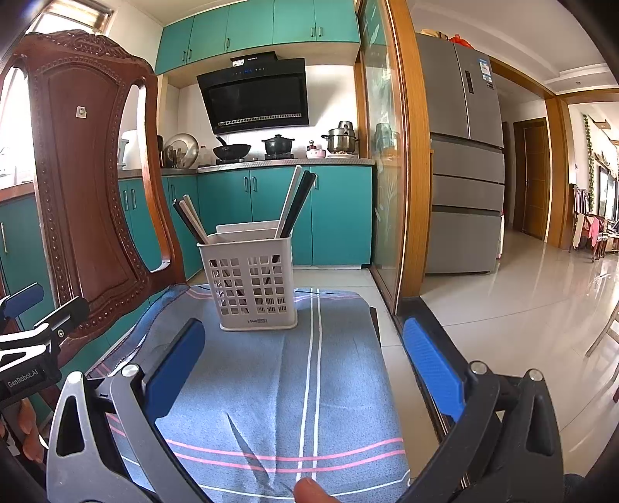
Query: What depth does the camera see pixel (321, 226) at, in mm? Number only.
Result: 1644
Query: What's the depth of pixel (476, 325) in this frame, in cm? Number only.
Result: 95.8
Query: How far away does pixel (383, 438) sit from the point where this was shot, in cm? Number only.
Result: 16.7
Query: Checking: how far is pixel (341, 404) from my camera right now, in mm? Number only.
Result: 221
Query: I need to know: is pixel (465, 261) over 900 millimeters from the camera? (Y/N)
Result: Y.
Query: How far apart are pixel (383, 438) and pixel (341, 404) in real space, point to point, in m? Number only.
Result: 0.066
